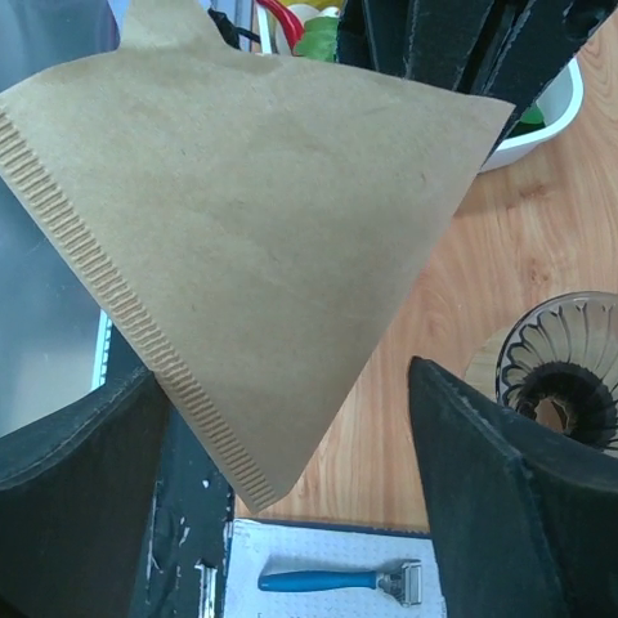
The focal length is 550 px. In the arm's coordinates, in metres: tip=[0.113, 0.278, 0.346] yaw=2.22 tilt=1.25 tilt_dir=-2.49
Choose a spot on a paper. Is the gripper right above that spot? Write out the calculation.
Paper: pixel (237, 180)
Where the gripper would land: (268, 372)
Error right in the picture ≈ -0.004 m
Error up in the picture ≈ 0.029 m
Picture right, in the arm's axes = (cos(yaw), sin(yaw)) = (cos(2.22), sin(2.22)) = (-0.605, 0.797)
Picture up, in the arm's axes = (-sin(yaw), cos(yaw)) = (-0.797, -0.605)
Move = error right × picture right + error up × picture up = -0.004 × (-0.605, 0.797) + 0.029 × (-0.797, -0.605) = (-0.021, -0.021) m
New position = tip + move = (0.113, 0.278) + (-0.021, -0.021) = (0.092, 0.257) m
Length of the move = √((-0.021)² + (-0.021)²) = 0.030 m
Lined up (within 0.02 m)? 0.030 ≥ 0.02, so no
